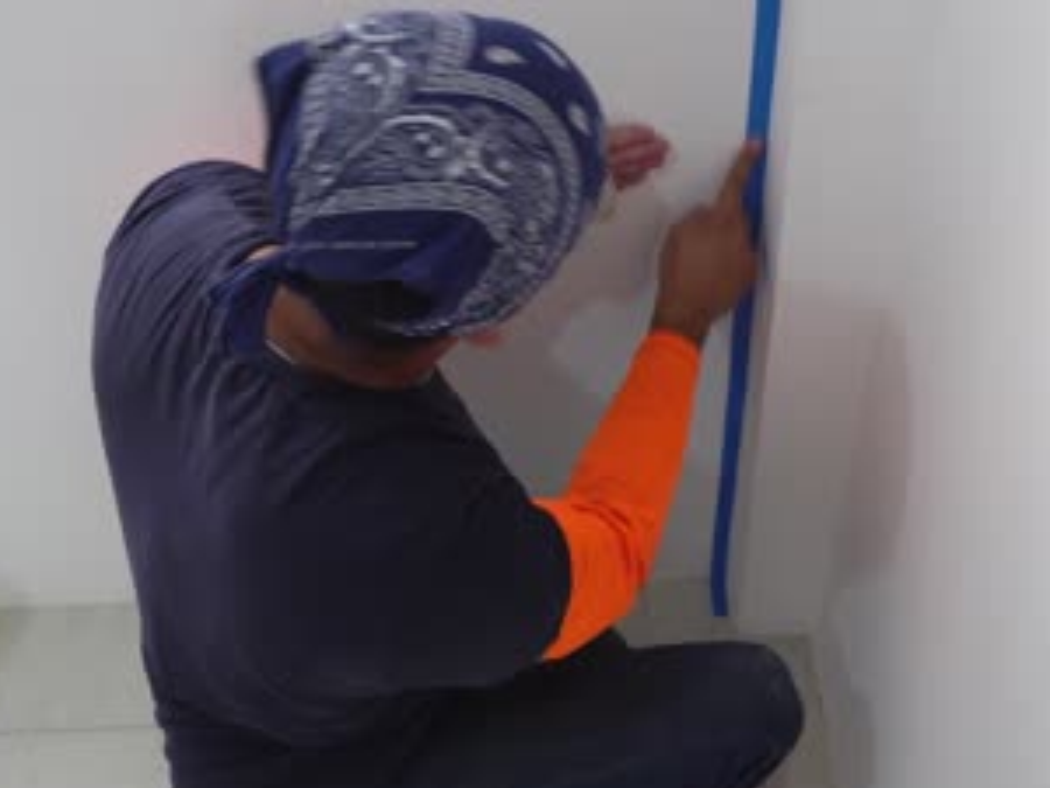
Width of the patterned head wrap please.
(a) 0.220 meters
(b) 0.107 meters
a
Estimate depth: the patterned head wrap.
(a) 2.069 meters
(b) 0.499 meters
(c) 1.016 meters
(d) 0.245 meters
c
Estimate depth: the blue jeans.
(a) 1.458 meters
(b) 2.432 meters
(c) 4.056 meters
(d) 0.874 meters
a
